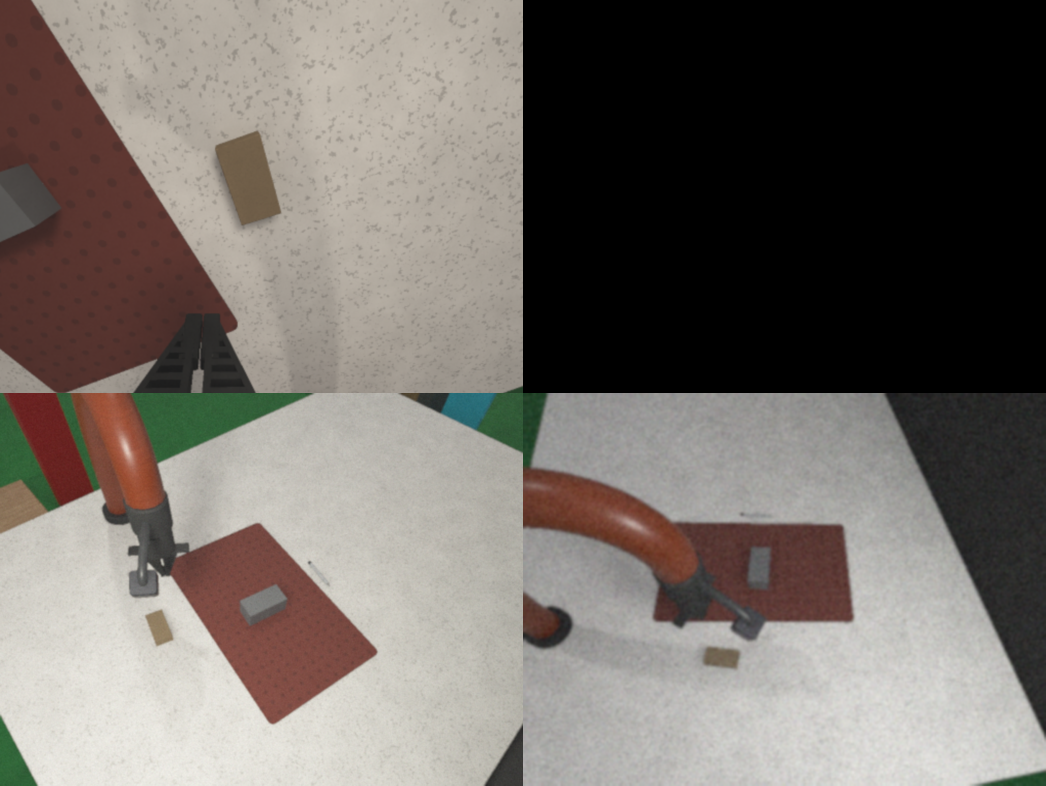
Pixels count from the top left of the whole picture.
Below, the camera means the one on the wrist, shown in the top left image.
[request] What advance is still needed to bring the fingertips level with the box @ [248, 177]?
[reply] 111 millimeters
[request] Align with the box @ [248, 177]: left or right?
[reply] Right
